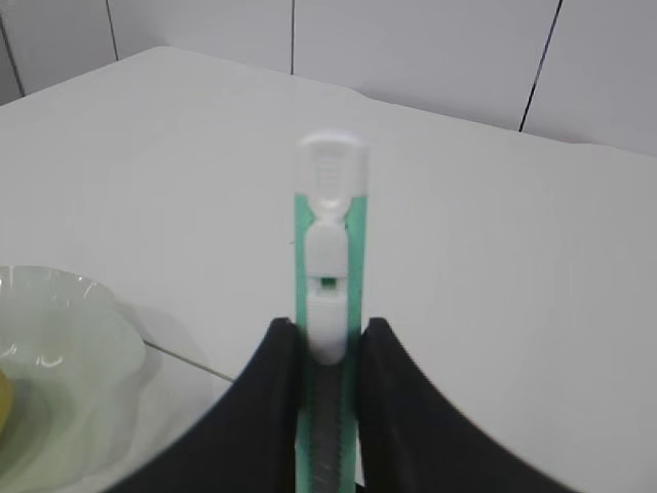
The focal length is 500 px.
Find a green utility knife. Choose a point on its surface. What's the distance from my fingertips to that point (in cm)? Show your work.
Where the fingertips would meet: pixel (325, 332), depth ≈ 12.1 cm
Green utility knife: pixel (332, 172), depth ≈ 9.8 cm
Forward = object depth - fingertip depth = 9.8 - 12.1 = -2.3 cm
Right of the fingertips ≈ 0.2 cm
Down from the fingertips ≈ -3.6 cm
Total distance = √(forward² + right² + down²) = √((-2.3)² + 0.2² + (-3.6)²) = 4.3 cm
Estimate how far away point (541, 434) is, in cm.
35.1
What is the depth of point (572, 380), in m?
0.391
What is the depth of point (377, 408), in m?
0.086
